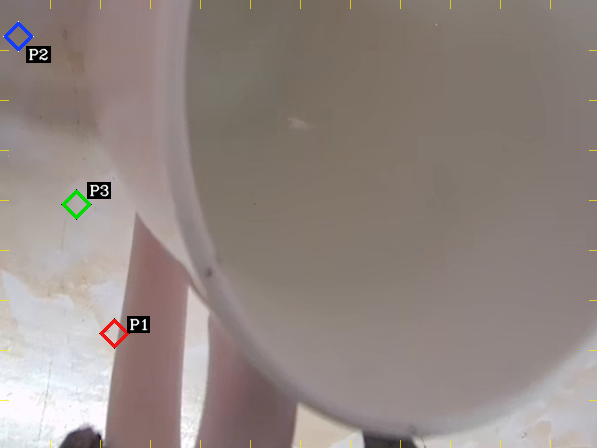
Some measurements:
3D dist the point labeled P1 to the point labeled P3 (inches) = 1.4
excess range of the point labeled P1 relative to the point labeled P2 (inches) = 1.3
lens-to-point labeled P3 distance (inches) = 5.8
